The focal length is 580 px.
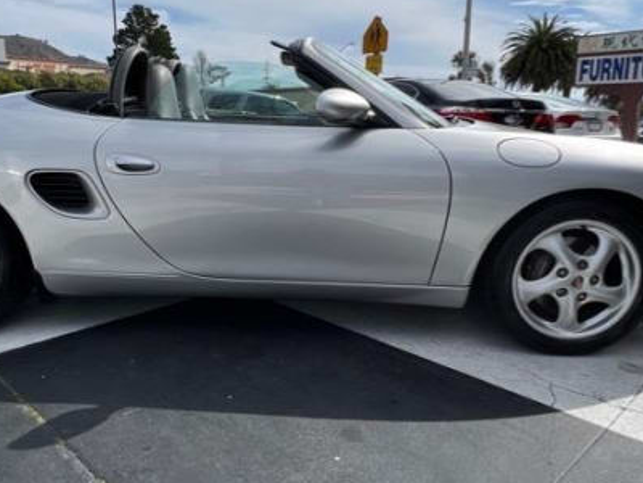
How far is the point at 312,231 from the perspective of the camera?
2.17m

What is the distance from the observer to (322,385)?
2073 millimetres

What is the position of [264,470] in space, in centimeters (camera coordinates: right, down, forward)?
(-17, 63, 162)

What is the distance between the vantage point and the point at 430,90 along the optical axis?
5.79 meters

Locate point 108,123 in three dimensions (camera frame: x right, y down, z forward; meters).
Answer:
(-0.85, -0.47, 2.22)

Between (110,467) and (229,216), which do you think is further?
(229,216)

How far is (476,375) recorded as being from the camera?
7.17ft

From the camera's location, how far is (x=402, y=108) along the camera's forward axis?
91.7 inches

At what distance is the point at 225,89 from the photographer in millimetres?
2457

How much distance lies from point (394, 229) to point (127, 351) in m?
1.14

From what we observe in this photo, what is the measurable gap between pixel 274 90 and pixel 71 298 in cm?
141

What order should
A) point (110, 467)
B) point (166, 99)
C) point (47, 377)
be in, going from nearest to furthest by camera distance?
point (110, 467) < point (47, 377) < point (166, 99)

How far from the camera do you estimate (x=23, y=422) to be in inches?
69.2

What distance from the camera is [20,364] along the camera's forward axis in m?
2.10

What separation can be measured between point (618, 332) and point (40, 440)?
2114mm

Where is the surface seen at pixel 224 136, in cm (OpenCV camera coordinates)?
(-38, -41, 217)

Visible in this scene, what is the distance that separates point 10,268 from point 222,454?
4.06ft

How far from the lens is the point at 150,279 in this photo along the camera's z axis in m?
2.25

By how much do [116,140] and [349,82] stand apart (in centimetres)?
95

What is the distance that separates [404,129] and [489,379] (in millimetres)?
980

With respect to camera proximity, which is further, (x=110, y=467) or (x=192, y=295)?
(x=192, y=295)

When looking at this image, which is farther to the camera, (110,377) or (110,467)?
(110,377)

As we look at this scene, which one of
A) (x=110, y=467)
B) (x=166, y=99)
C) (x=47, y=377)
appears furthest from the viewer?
(x=166, y=99)
